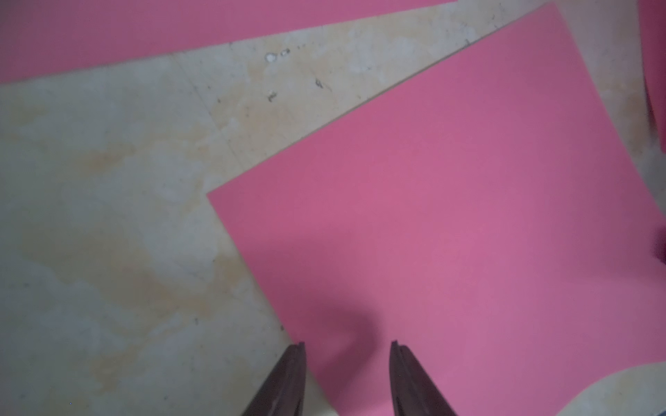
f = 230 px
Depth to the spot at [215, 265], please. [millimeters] 90
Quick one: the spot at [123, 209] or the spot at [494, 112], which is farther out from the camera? spot at [494, 112]
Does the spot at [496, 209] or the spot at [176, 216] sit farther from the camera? spot at [496, 209]
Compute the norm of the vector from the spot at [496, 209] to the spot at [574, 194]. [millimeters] 51
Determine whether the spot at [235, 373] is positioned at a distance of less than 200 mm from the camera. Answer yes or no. Yes.
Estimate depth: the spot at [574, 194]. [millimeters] 126
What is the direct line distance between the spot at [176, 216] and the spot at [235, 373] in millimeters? 62
